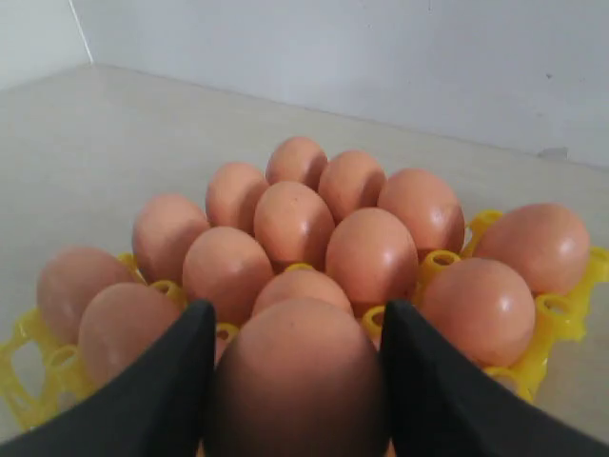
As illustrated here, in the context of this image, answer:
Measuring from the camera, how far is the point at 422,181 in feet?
0.780

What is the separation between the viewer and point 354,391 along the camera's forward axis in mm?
96

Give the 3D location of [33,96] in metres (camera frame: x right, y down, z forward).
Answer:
(-0.427, -0.180, 0.752)

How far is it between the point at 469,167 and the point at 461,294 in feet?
0.772

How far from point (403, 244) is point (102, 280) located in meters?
0.138

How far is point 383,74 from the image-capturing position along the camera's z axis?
0.448 metres

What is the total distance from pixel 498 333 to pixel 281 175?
16.4 centimetres

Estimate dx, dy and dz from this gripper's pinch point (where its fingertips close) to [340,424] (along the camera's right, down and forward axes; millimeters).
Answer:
(8, 10, -27)

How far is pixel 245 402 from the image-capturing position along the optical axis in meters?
0.095

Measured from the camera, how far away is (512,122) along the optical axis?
15.17 inches

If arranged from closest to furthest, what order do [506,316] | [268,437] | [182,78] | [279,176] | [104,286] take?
1. [268,437]
2. [506,316]
3. [104,286]
4. [279,176]
5. [182,78]

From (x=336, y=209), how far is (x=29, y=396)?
173 mm

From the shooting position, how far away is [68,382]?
191mm

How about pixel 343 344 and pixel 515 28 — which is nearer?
pixel 343 344

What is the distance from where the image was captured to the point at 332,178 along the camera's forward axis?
0.887 feet

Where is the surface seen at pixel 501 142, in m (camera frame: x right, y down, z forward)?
(0.169, -0.057, 0.400)

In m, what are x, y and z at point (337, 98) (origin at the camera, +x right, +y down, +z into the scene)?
(0.037, -0.120, 0.507)

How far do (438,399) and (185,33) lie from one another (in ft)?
2.123

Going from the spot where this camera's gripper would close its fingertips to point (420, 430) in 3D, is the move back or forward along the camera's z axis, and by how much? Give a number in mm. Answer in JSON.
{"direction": "back", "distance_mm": 30}

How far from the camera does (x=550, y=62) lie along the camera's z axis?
34.1 cm

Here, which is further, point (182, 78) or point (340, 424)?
point (182, 78)

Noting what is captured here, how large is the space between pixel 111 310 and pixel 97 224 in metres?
0.224

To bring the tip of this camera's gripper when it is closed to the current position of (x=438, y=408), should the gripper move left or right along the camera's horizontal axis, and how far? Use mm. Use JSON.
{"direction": "right", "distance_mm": 23}

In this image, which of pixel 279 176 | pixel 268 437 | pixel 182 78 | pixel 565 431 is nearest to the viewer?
pixel 565 431

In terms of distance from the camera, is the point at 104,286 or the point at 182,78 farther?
the point at 182,78

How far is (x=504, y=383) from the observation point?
0.533 feet

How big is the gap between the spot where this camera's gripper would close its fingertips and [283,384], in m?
0.027
